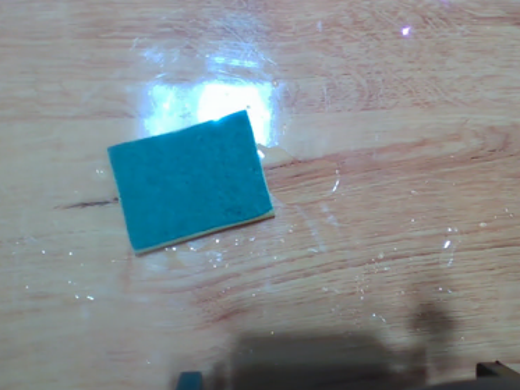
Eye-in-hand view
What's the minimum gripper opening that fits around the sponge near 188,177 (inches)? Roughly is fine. 4 in wide.
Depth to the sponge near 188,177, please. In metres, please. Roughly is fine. The sponge near 188,177 sits about 0.40 m away.
